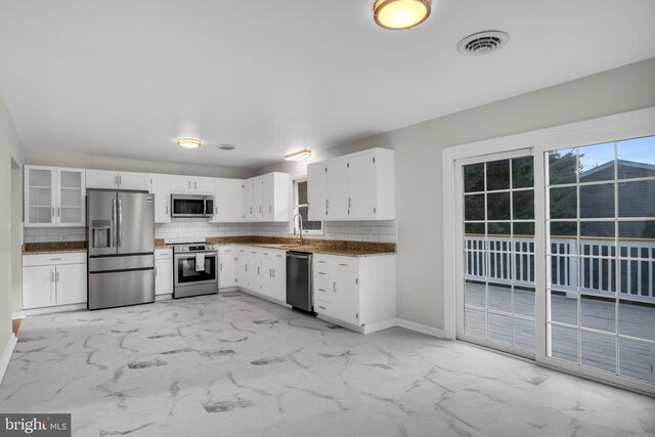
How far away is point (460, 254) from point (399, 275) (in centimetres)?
88

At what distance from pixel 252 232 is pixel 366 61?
578 cm

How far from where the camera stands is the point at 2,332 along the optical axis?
336cm

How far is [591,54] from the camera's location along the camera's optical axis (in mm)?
2637

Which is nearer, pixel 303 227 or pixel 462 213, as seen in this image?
pixel 462 213

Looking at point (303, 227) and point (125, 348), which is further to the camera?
point (303, 227)

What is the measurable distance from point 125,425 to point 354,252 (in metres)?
3.13

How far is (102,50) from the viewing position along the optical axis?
2.52 m

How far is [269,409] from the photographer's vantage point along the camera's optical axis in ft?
8.44

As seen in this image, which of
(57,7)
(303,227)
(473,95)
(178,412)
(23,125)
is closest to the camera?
(57,7)

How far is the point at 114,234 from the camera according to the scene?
5.78m

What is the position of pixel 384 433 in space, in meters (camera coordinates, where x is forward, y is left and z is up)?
(2.28, -0.35, -1.32)

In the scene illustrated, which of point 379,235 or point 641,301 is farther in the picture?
point 379,235

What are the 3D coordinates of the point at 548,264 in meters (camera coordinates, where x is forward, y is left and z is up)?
(3.29, -1.96, -0.41)

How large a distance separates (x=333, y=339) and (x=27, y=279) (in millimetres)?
4532

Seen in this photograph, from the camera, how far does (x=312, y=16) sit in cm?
213

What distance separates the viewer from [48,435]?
2.34m

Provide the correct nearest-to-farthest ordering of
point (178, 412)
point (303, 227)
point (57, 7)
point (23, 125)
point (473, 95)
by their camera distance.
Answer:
point (57, 7), point (178, 412), point (473, 95), point (23, 125), point (303, 227)

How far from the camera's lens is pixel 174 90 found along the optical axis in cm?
329

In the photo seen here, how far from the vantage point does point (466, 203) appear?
4027mm

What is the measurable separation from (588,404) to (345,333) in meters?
2.38

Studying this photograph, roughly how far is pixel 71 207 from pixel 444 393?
6.04 meters

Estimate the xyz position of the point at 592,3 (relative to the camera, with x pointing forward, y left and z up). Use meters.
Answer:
(2.04, -1.45, 1.18)
